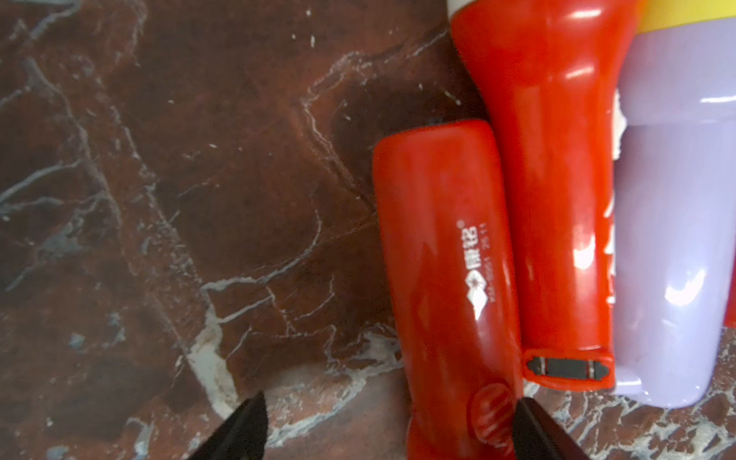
The point at (x=682, y=424) sits deeper in the scene than the point at (x=93, y=448), by 3.2 cm.
The point at (x=454, y=93) sits deeper in the scene than the point at (x=684, y=24), by 3.3 cm.
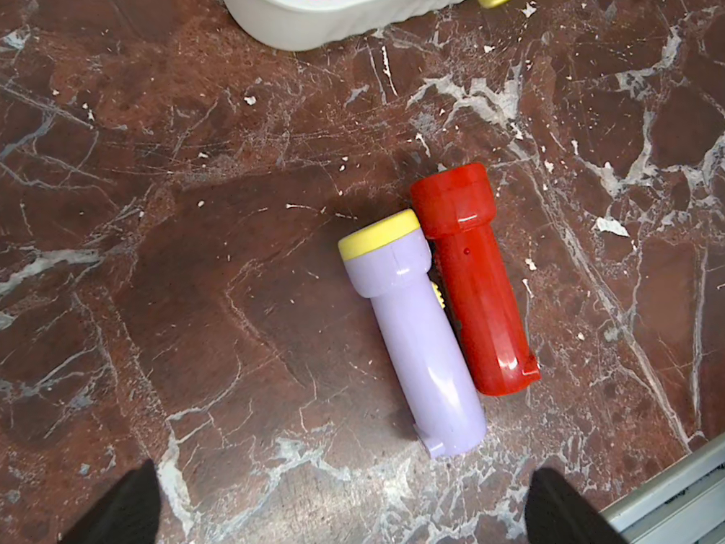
The point at (x=537, y=400) sits deeper in the scene than the point at (x=275, y=464), by 5.4 cm.
The point at (x=533, y=70) sits deeper in the scene than the point at (x=589, y=534), by 26.1 cm.
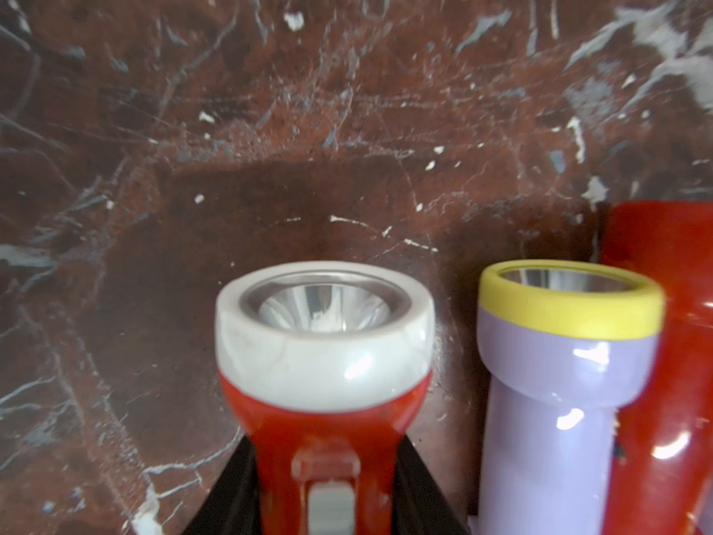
The point at (x=151, y=457) sits deeper in the scene than the point at (x=135, y=84), by 2.1 cm.
The point at (x=558, y=221) sits deeper in the scene than the point at (x=652, y=211), by 2.3 cm.
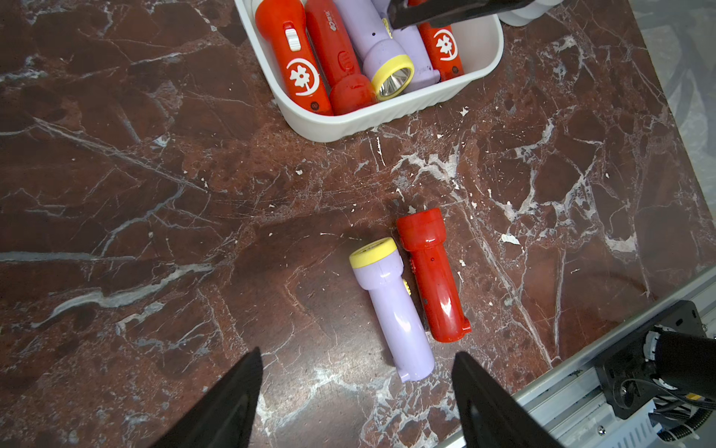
The point at (x=490, y=235) sits deeper in the scene than the point at (x=240, y=89), by 5.0 cm.
